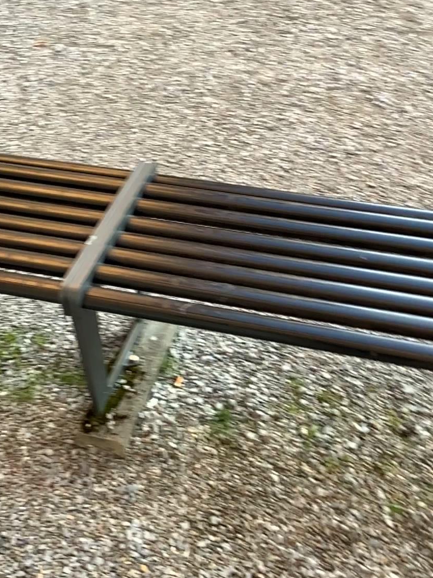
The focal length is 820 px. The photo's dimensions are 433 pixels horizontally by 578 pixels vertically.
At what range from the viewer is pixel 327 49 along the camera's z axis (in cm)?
379

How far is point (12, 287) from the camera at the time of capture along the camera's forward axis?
1.68 m

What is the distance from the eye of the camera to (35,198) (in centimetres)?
194

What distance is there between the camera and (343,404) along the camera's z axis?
2.08 meters

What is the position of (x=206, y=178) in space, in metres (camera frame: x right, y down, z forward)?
(-0.03, -0.39, 2.91)

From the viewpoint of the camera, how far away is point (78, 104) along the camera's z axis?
3.38m

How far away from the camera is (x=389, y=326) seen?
160 cm

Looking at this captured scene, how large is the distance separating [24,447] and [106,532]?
0.32 m

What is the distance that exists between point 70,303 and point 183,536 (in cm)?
55

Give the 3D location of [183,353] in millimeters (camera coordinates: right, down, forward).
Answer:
(-88, 170, 2199)

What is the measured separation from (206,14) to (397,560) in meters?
3.14

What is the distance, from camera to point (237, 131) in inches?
125

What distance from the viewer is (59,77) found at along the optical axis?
11.8 feet

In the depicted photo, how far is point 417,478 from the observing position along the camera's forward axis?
6.26 feet

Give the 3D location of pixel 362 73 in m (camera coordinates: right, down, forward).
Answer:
(0.64, -0.95, 3.59)

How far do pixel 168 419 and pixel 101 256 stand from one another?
50 centimetres

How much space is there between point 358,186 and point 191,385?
3.56 feet
